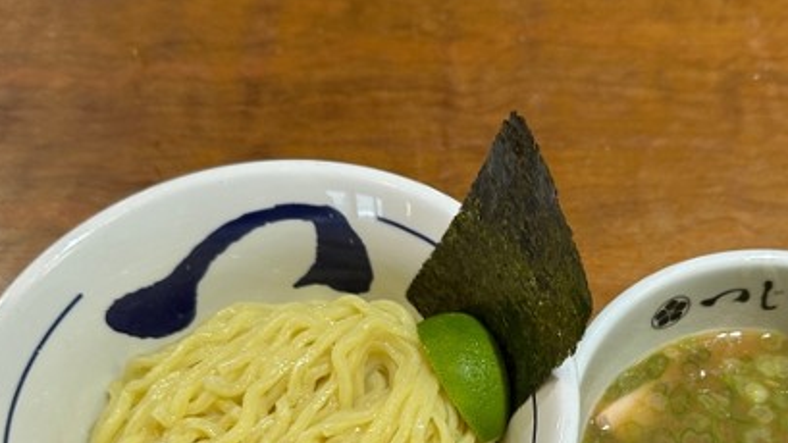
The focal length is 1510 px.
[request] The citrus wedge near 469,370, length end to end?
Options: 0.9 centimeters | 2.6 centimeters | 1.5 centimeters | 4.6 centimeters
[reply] 4.6 centimeters
